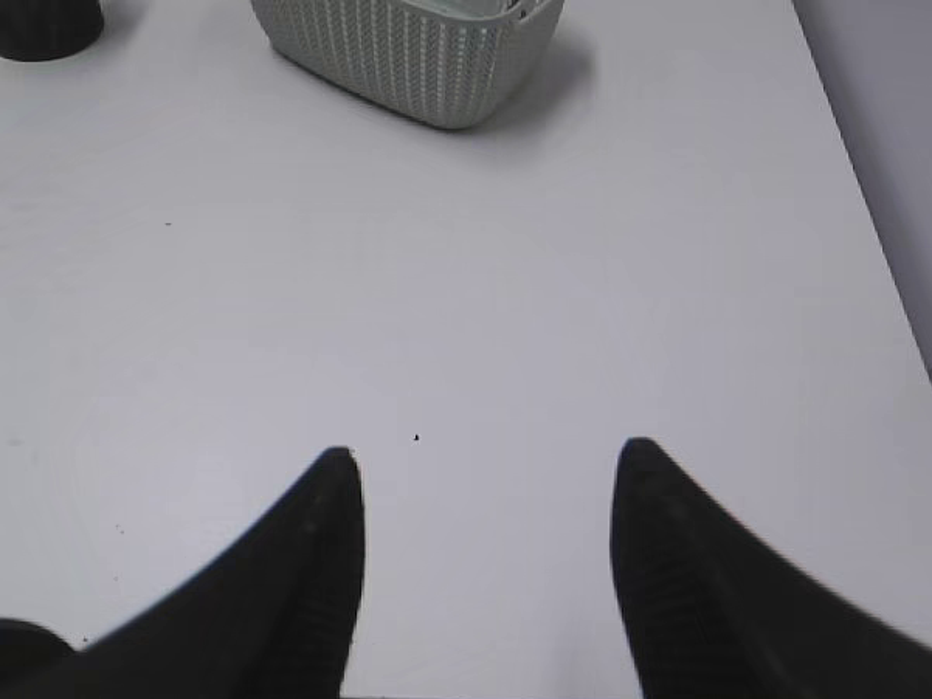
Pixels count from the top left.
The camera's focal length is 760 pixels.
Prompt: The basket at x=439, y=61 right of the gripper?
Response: nope

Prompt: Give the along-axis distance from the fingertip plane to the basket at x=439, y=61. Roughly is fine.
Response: 38 cm

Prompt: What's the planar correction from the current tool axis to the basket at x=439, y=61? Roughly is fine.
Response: left by 2 cm and up by 4 cm

